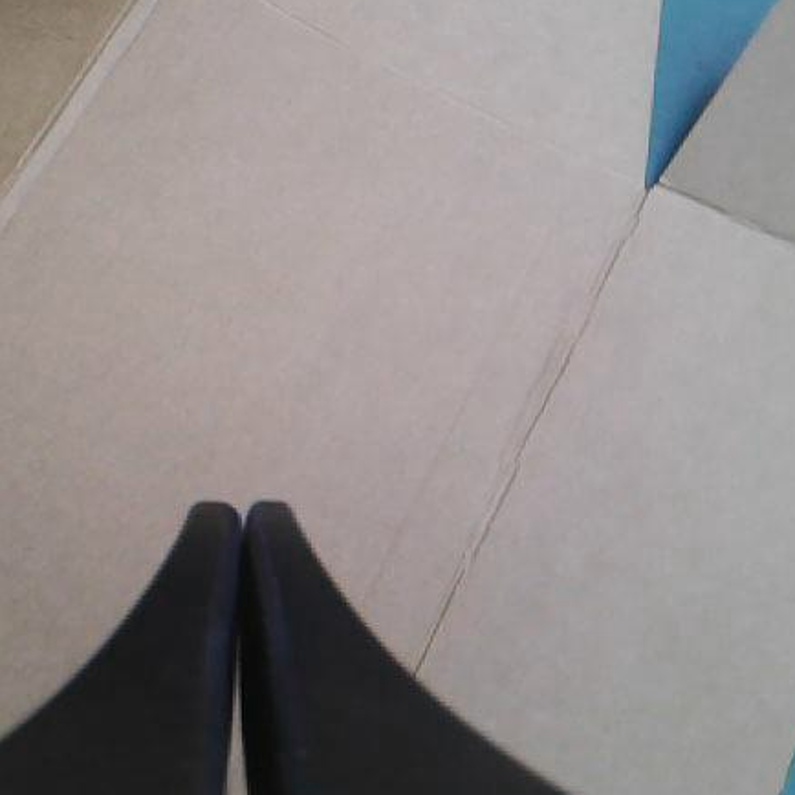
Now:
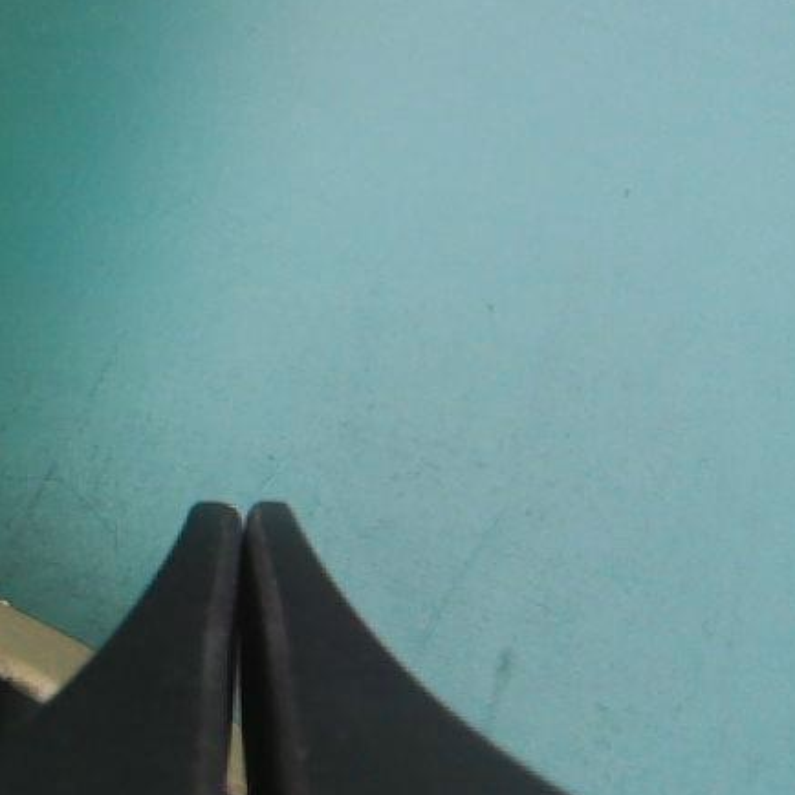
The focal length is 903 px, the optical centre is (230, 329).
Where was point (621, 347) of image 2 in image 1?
out of view
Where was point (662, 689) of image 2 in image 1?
out of view
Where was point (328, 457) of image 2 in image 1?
[507, 51]
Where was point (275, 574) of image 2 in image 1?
on the gripper
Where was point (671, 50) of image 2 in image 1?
out of view
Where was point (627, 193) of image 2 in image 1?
out of view
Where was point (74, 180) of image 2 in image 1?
out of view
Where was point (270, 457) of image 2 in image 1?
[436, 48]
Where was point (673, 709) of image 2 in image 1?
out of view
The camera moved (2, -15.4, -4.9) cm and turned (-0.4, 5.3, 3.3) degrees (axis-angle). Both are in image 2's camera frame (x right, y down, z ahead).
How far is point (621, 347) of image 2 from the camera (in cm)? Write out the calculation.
In image 1: out of view, so can't triangulate
Depth ≈ 38.7 cm
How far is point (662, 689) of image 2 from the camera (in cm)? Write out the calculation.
In image 1: out of view, so can't triangulate
Depth ≈ 34.8 cm
